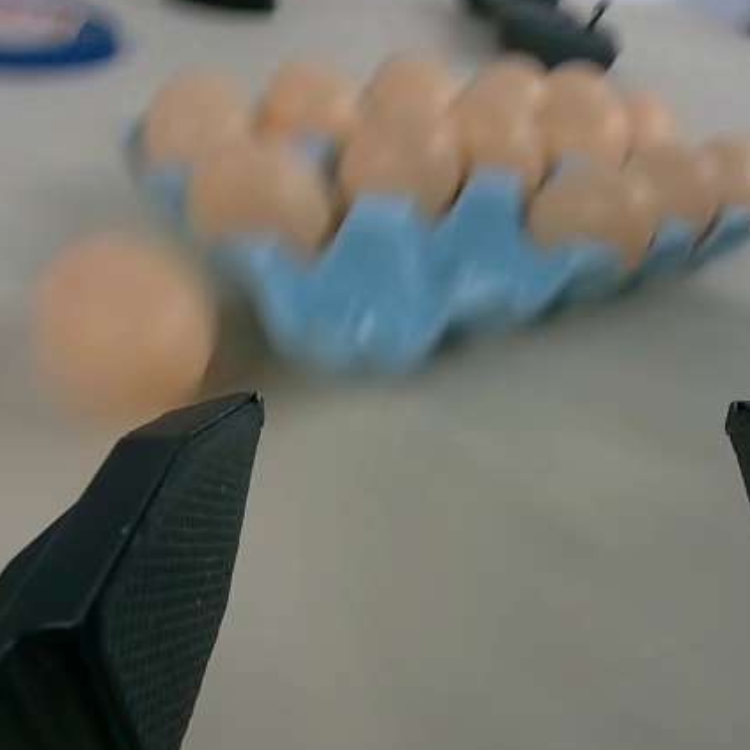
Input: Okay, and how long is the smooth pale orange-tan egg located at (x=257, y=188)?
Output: 1.6 inches
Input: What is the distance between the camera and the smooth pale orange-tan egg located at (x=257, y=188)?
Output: 7.7 inches
